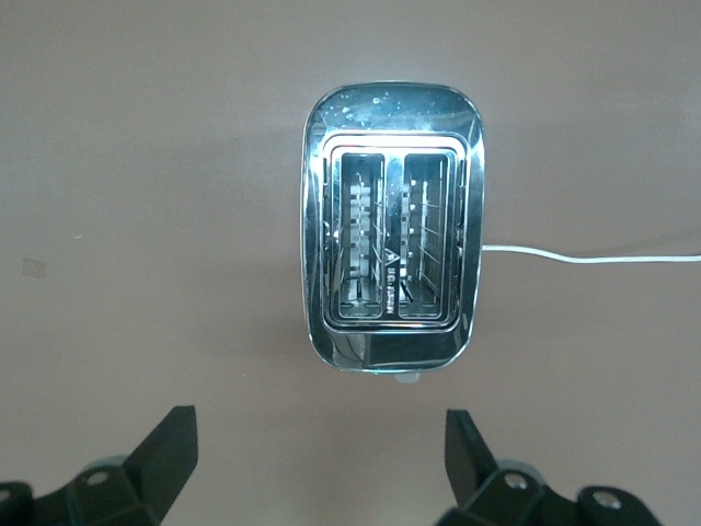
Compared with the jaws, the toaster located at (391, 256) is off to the right.
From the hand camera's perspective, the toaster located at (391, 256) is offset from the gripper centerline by 43 mm up.
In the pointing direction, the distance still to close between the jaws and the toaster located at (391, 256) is 205 mm.
